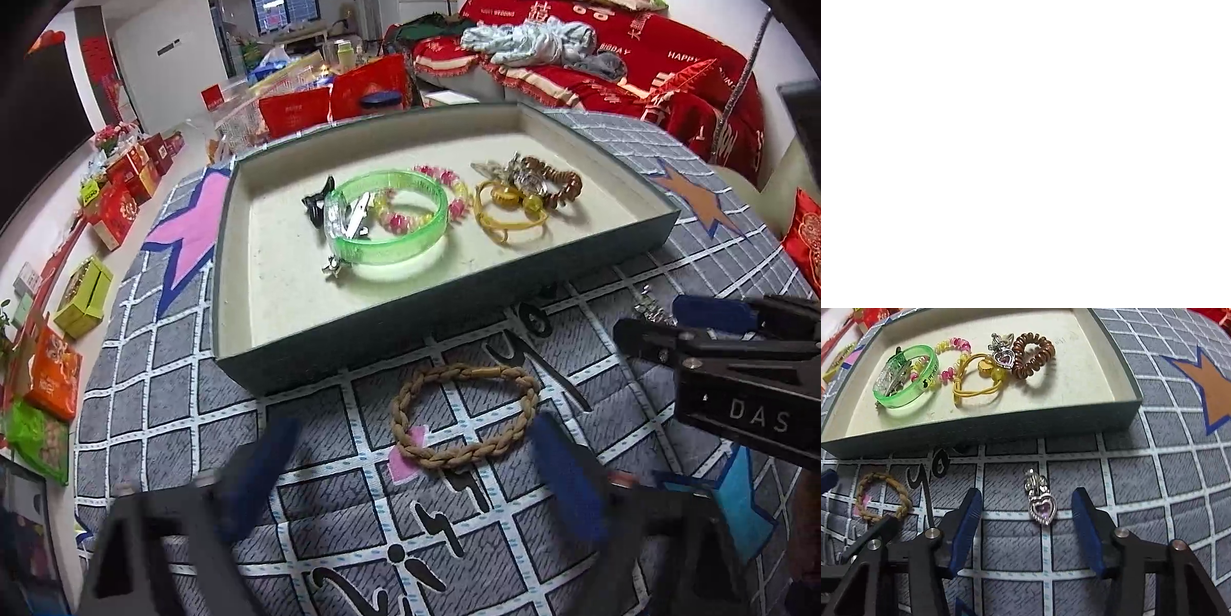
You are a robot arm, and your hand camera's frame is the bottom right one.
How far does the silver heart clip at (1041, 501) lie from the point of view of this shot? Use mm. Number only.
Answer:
125
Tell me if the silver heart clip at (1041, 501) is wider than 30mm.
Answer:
Nope
